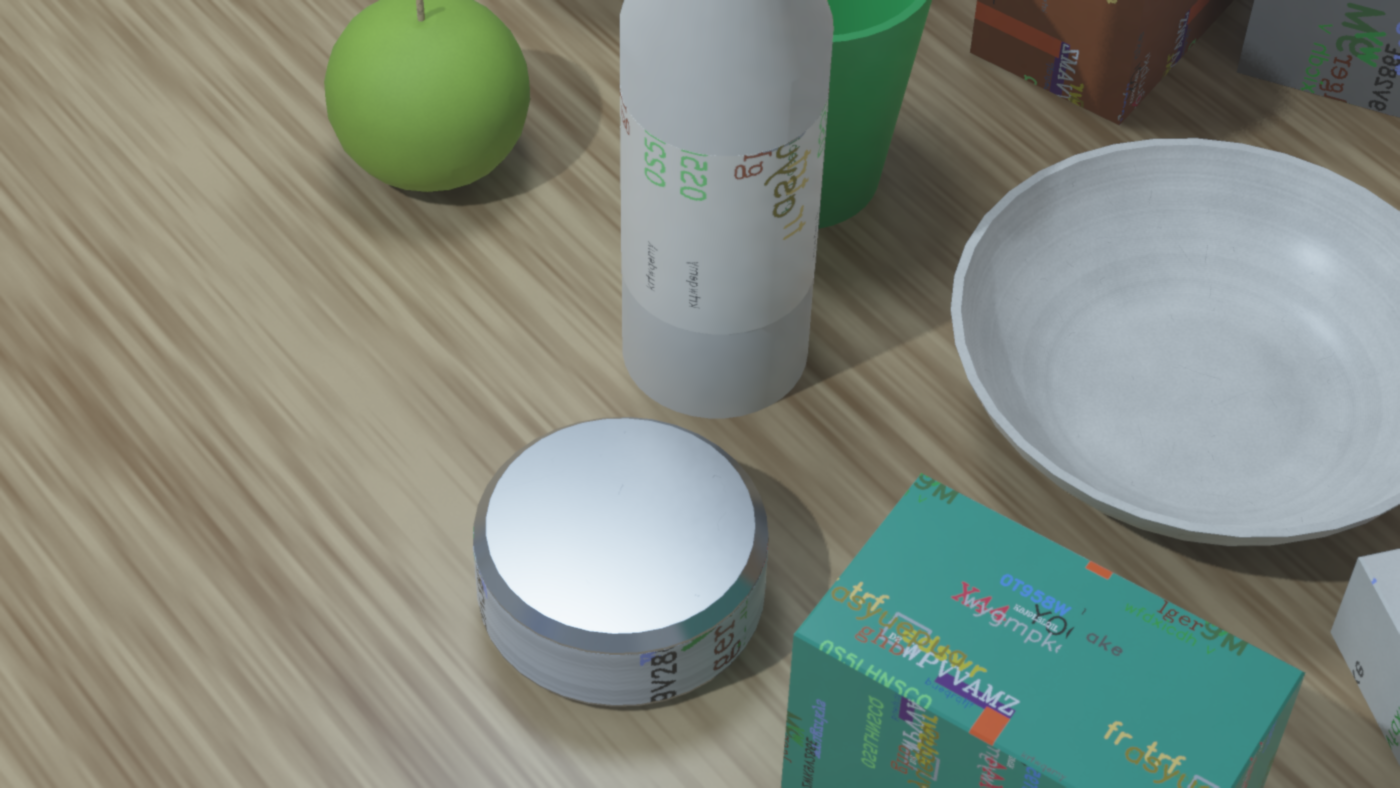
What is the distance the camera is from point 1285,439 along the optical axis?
772mm

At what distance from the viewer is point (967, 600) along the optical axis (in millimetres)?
640

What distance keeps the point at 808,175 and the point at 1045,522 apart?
0.133 meters

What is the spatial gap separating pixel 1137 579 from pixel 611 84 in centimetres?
26.9

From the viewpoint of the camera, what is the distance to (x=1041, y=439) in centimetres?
75.9

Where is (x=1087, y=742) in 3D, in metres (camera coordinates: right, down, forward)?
(0.096, 0.086, 0.613)

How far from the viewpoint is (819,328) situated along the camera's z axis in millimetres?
804

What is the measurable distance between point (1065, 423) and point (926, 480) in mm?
121

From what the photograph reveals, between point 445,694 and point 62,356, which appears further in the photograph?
point 62,356

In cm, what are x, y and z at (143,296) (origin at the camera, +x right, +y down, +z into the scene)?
(-18.2, -3.2, 80.7)

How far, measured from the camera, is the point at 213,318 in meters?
0.802

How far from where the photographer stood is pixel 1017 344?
0.784 m

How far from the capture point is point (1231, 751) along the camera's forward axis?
0.612 metres

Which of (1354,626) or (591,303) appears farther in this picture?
(591,303)

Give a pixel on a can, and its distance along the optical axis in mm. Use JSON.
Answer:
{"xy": [620, 560], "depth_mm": 699}

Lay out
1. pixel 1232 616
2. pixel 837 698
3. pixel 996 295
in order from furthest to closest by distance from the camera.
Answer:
pixel 996 295 → pixel 1232 616 → pixel 837 698

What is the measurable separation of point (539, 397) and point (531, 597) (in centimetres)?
10.8

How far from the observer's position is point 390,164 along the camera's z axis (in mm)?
808
